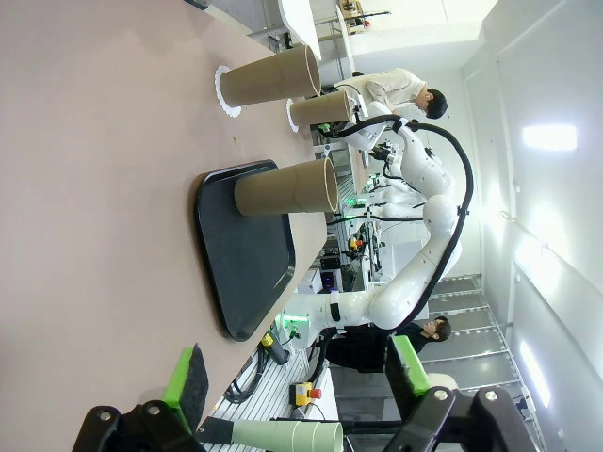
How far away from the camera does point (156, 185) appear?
373mm

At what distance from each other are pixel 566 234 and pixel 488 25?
9.265ft

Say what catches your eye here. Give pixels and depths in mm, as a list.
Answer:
- cups [285, 185]: 514 mm

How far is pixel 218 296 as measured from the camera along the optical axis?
457mm

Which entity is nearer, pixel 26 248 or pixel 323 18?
pixel 26 248

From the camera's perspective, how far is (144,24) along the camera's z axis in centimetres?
34.8

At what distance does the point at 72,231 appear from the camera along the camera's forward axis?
0.254 meters

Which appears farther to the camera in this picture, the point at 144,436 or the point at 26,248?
the point at 26,248

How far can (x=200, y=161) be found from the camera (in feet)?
1.531

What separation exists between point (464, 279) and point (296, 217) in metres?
5.339

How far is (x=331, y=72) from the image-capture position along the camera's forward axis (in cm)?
378.8

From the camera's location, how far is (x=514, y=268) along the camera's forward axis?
380.0 cm

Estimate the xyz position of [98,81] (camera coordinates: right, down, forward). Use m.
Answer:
(-0.207, -0.153, 0.285)

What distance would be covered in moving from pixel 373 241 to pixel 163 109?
9.165 feet

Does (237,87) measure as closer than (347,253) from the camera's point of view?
Yes

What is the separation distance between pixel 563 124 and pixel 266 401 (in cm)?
324.6

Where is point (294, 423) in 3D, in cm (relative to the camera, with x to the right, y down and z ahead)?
(-1.2, 43.6, 68.5)

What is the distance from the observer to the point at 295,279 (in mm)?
811
